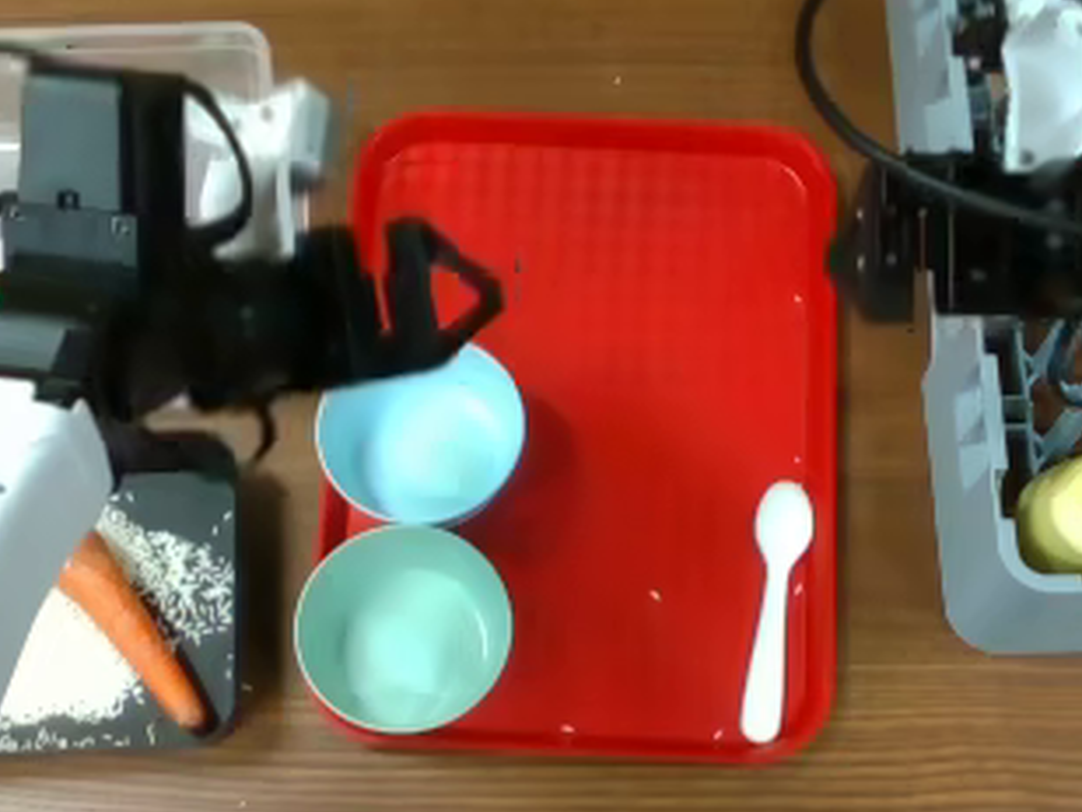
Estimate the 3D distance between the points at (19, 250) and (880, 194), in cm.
33.3
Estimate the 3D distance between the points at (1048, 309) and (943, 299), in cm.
4.9
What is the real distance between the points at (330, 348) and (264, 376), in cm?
3.0
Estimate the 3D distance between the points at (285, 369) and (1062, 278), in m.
0.32
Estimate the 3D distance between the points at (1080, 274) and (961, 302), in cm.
4.9
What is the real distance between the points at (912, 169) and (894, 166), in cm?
0.9
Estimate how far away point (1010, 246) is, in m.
0.64
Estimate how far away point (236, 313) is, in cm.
64.4
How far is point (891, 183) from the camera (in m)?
0.65
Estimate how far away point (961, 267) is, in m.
0.64
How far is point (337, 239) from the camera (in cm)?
65.9
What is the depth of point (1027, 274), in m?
0.64
